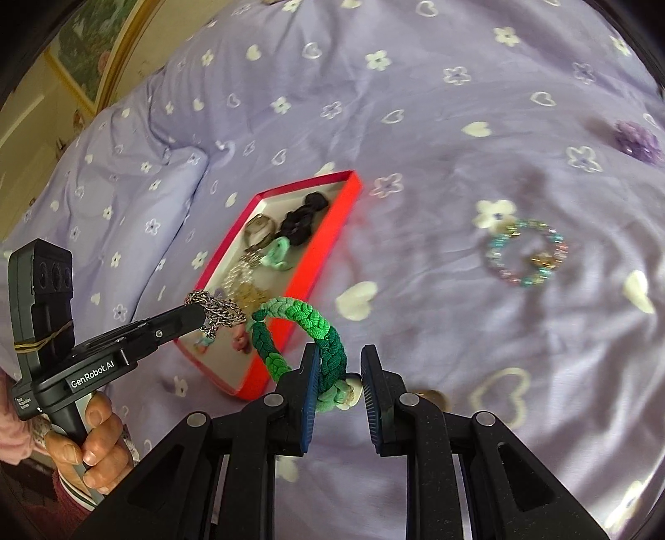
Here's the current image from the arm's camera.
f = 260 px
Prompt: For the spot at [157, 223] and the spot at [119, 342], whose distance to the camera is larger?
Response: The spot at [157, 223]

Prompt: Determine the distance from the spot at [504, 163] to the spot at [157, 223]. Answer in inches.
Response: 29.8 inches

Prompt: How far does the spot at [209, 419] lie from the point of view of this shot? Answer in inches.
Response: 2.7 inches

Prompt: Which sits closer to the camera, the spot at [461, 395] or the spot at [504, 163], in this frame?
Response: The spot at [461, 395]

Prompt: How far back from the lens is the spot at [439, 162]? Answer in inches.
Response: 10.0 inches

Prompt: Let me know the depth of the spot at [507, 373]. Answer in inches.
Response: 4.8 inches

